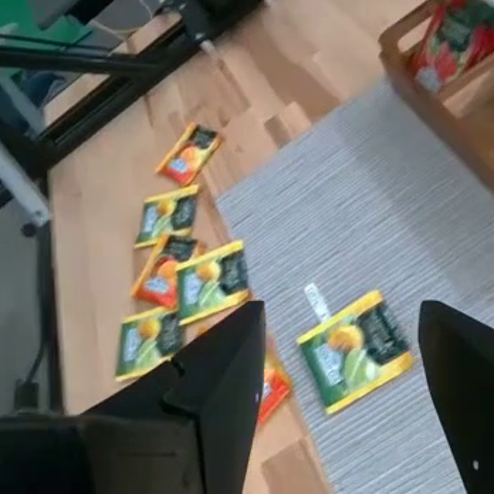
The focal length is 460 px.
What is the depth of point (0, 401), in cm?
183.7
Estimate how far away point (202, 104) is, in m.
0.594
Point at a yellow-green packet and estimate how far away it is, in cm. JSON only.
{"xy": [215, 290], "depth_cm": 43.7}
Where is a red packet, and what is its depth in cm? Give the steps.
Location: (182, 162)
Edges: (171, 178), (207, 129)
Size in the image = sqrt((207 - 171)^2 + (178 - 129)^2) = 61 px
Physical size ≈ 7.4 cm
Distance = focal length * physical size / size in the image = 460 * 7.4 / 61 = 55.8 cm
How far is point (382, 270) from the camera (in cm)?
37.0
